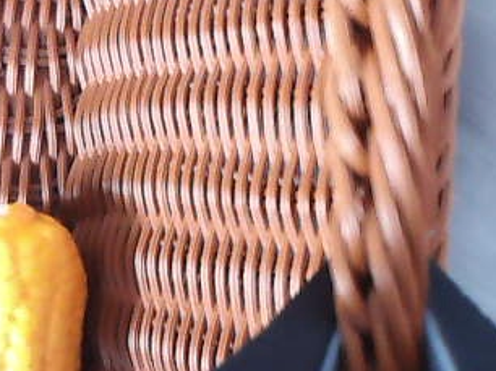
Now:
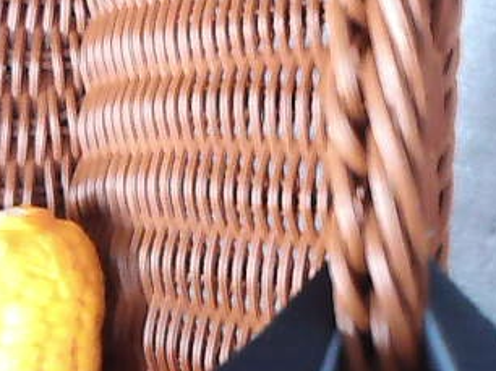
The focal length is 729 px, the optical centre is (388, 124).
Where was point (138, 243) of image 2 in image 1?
moved
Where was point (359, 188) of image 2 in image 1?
moved
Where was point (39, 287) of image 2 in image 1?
moved
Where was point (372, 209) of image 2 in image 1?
moved
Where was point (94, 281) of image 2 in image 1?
moved
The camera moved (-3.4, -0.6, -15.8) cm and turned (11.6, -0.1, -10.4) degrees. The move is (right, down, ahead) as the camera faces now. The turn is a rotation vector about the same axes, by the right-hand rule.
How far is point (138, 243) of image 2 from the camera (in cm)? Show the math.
Same point in image 1: it moved, so can't triangulate
Depth by eye ~ 20.4 cm
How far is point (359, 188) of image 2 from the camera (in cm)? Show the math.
Same point in image 1: it moved, so can't triangulate
Depth by eye ~ 9.6 cm
